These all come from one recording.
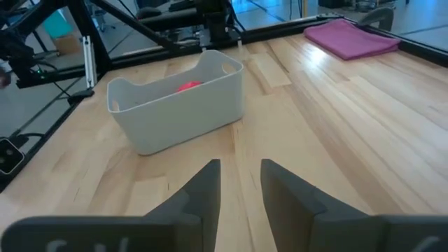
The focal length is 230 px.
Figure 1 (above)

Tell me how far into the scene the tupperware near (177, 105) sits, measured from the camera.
298 mm.

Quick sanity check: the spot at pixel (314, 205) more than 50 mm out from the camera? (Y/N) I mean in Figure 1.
Y.

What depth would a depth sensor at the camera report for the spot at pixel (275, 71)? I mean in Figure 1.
490 mm.

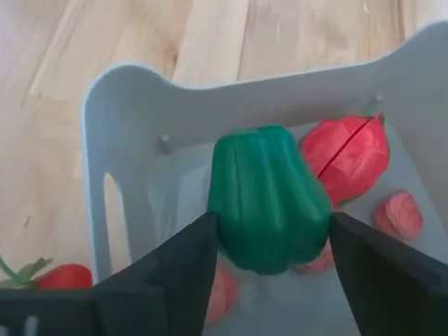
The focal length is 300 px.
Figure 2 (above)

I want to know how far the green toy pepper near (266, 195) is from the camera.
102 mm.

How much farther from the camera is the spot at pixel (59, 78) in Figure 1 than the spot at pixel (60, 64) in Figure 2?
476 mm.

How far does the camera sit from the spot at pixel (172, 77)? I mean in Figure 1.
414 mm.

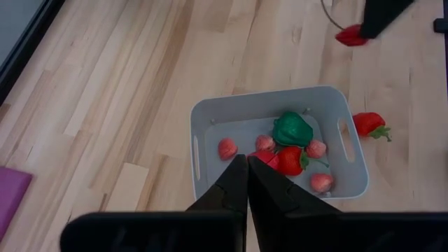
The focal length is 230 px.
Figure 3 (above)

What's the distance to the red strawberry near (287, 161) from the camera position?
303 mm.

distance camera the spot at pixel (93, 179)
341 mm.

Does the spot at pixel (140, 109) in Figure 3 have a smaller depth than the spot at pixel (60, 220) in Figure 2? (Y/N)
N.

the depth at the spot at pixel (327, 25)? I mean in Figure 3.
420 mm.

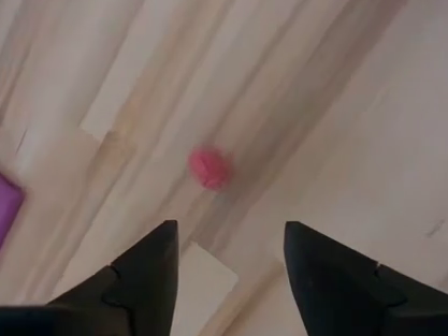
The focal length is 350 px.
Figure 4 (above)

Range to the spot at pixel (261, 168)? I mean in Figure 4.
228 mm.

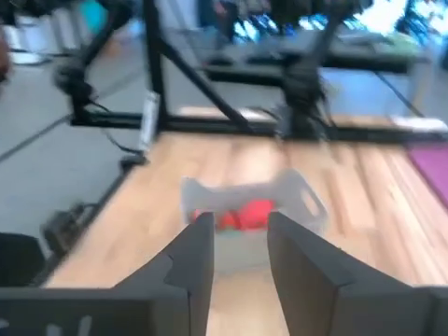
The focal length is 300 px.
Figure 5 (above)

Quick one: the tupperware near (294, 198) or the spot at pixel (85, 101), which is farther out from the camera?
The spot at pixel (85, 101).

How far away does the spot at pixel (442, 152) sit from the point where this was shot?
669 mm.

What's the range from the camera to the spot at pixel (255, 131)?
790 mm.

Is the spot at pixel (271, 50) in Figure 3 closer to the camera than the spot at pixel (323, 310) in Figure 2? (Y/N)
N.

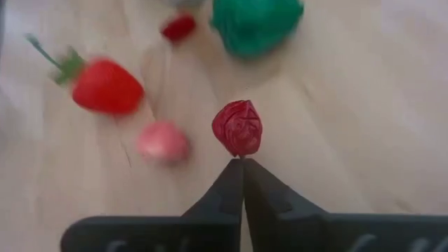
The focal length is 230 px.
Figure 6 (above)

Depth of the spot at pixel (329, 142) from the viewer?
127 mm.

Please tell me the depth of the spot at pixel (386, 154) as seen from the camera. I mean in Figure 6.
118 mm.

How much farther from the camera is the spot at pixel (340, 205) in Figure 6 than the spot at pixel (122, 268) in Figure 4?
43 mm.

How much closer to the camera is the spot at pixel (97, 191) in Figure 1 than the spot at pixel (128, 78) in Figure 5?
3413 mm.

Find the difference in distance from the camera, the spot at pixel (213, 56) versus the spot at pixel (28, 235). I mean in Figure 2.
51 mm.

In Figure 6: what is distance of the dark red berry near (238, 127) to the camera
96 mm.

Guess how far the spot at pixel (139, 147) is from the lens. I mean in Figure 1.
314 mm.

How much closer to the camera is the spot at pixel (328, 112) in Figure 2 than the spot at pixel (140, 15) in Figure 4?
34 mm.

